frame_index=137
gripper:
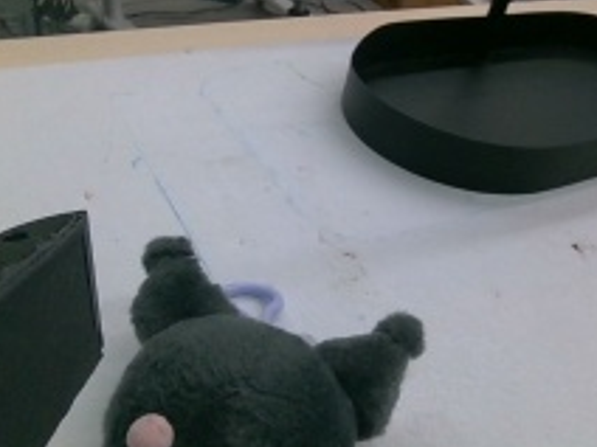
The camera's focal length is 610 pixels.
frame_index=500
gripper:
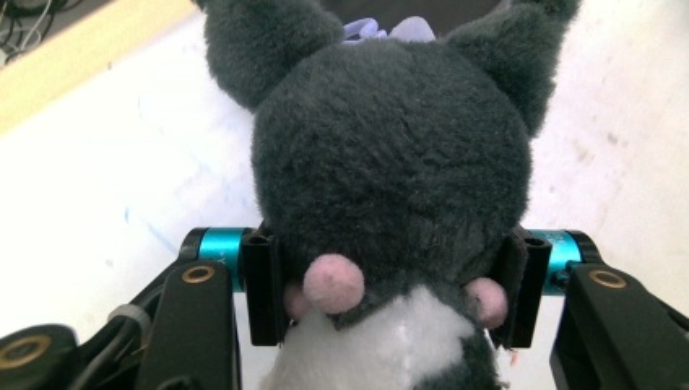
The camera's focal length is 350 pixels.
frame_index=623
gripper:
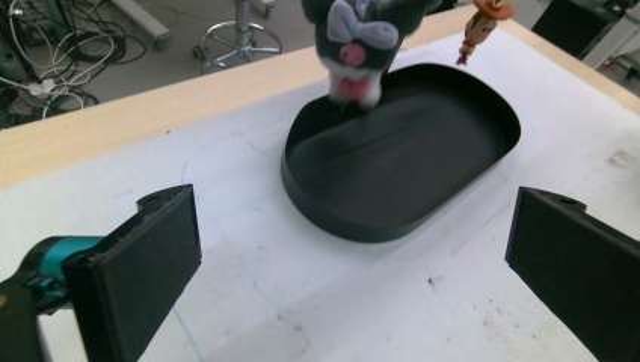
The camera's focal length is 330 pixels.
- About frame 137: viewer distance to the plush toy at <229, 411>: 15 centimeters
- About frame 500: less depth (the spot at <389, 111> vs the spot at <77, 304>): the spot at <389, 111>
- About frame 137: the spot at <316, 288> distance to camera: 25 centimeters
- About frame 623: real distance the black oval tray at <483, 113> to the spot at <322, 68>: 21 centimeters
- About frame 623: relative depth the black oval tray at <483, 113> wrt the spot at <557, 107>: -6 centimeters
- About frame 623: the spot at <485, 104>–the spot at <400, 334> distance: 31 centimeters
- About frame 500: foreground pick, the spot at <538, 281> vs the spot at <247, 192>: the spot at <538, 281>
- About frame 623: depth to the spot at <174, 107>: 34 centimeters
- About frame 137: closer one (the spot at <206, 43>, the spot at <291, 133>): the spot at <291, 133>
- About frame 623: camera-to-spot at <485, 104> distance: 41 centimeters
